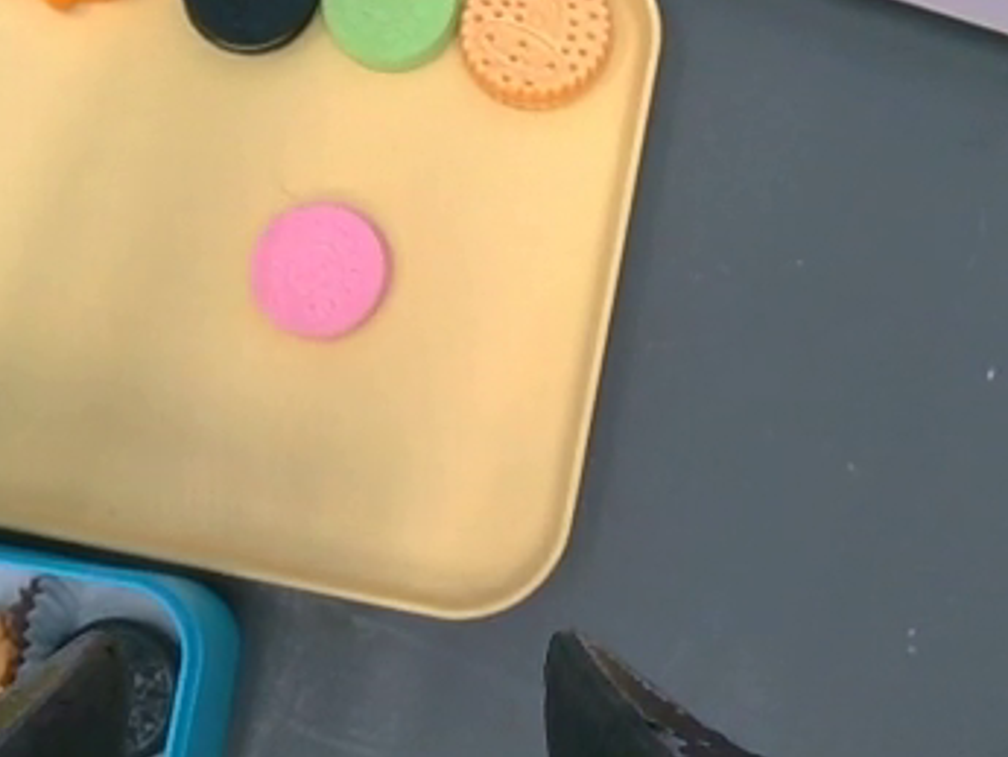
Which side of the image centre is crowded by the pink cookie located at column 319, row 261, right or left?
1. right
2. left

2. left

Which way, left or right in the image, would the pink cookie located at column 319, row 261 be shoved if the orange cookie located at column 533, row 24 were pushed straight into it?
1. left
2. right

1. left

